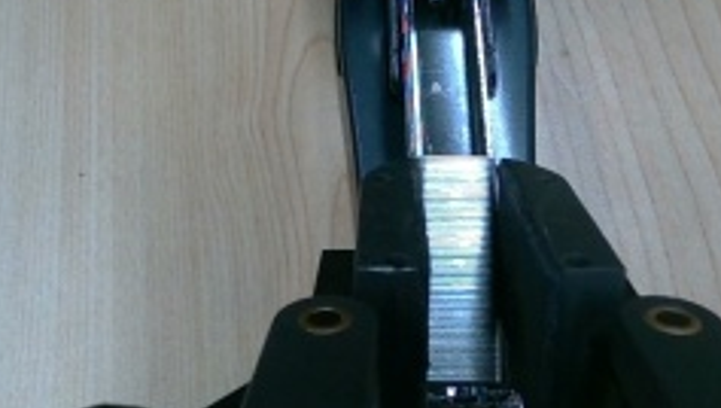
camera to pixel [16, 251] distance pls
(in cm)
17.8 cm
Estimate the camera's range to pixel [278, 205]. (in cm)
17.4 cm
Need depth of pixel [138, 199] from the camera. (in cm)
17.9 cm
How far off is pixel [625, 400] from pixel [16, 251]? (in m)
0.161 m
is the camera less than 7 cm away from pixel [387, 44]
No
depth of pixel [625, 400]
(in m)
0.069 m
